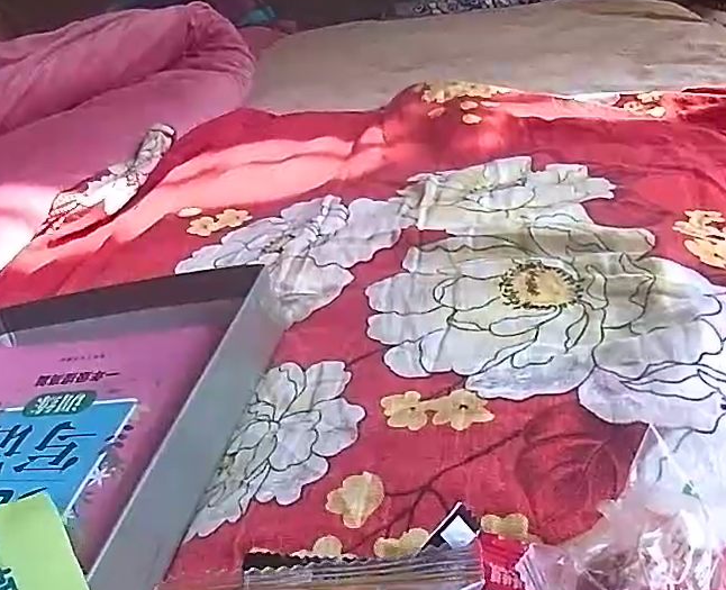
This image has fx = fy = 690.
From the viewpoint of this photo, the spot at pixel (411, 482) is 229 millimeters away.
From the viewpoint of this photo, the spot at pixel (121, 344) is 381 millimeters away.
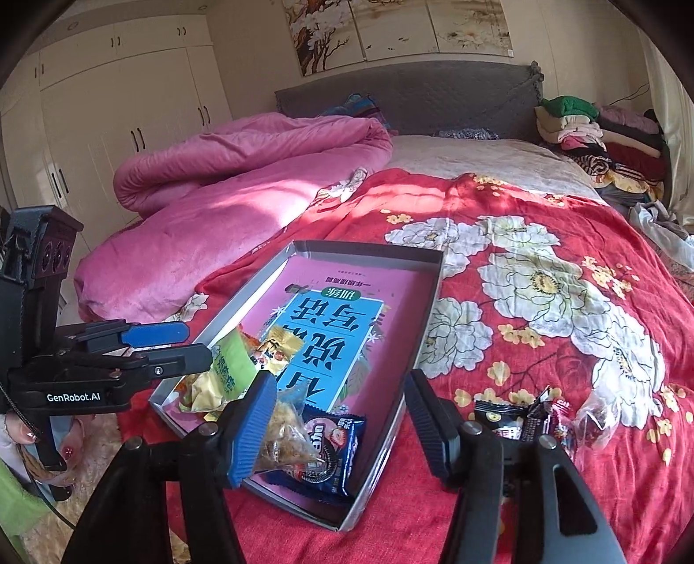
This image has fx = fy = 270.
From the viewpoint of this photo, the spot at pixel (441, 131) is 1581 millimeters away.
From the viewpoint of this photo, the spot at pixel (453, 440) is 67 millimeters away.
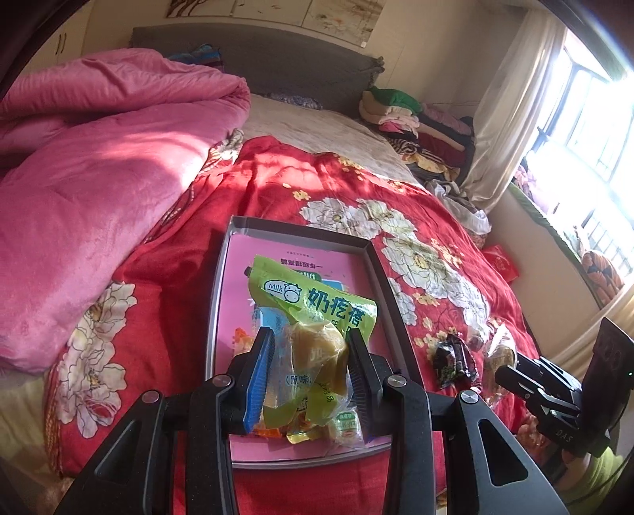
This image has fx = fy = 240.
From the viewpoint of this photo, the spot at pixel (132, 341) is 200 millimeters away.
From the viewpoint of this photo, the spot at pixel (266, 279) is 122 millimeters away.
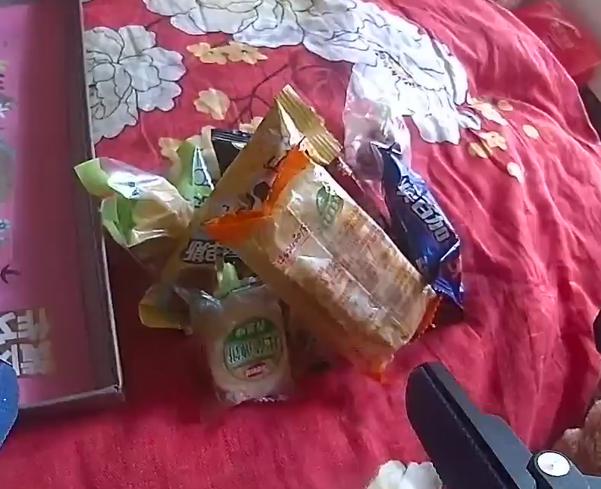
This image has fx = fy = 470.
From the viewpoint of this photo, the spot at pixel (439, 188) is 273 millimeters away.
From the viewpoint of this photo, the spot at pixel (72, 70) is 245 millimeters away.
